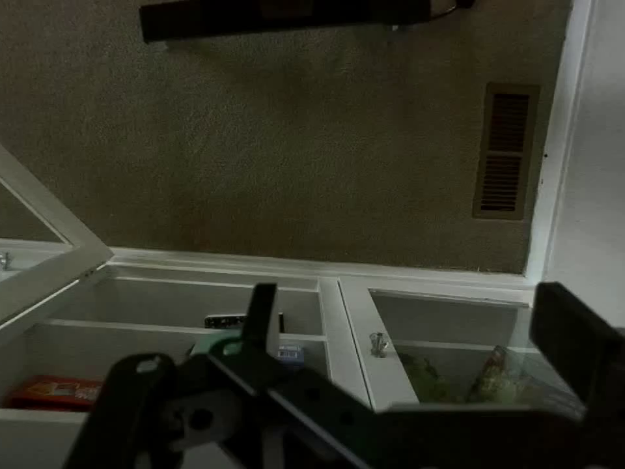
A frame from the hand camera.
Find how much deeper point 270,38 is than point 510,371 in this image. Reply in plain English. -> From the viewpoint, point 270,38 is farther than point 510,371 by approximately 36.0 cm.
Find how much deeper point 303,116 is than point 12,432 in this image. Reply in plain English. -> From the viewpoint, point 303,116 is farther than point 12,432 by approximately 63.5 cm.
how about point 301,167, is it farther than 300 cm from the camera
(yes/no) -> no
